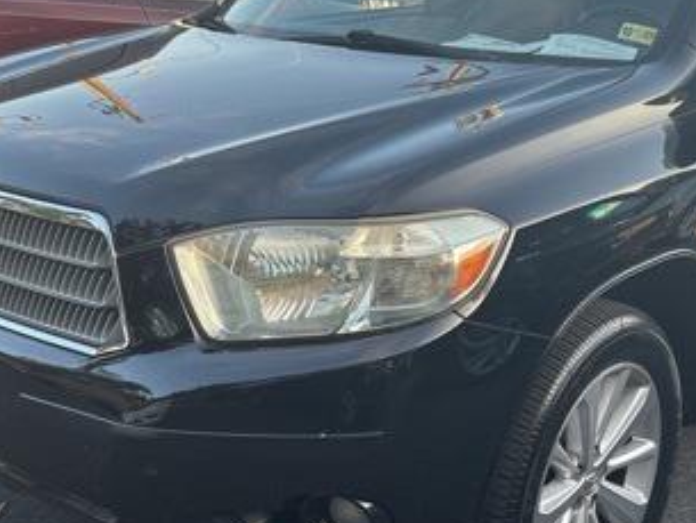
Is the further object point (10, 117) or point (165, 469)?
point (10, 117)

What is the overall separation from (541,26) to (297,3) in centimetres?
91

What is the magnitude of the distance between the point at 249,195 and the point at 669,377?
3.94 feet

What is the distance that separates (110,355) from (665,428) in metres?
1.41

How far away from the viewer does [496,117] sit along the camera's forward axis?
103 inches

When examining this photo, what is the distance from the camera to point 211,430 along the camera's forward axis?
2.20 metres

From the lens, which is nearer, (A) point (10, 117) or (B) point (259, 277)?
(B) point (259, 277)

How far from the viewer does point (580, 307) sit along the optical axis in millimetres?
2497

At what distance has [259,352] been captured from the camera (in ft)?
7.26

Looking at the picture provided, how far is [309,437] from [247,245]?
0.38m

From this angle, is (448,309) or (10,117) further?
(10,117)

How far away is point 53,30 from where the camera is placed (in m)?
5.38

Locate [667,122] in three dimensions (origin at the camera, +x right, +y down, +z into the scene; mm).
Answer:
(760, -331, 2834)

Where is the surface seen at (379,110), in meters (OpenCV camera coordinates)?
(0.07, -0.33, 2.65)

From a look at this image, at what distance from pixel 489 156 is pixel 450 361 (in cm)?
46

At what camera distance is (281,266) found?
226 centimetres

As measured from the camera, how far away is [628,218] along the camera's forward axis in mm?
2617

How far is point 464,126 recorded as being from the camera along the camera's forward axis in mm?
2555

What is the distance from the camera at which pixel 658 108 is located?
2.84 meters

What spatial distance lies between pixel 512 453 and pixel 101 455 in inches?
31.6

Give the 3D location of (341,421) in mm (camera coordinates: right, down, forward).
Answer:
(-12, 293, 2187)
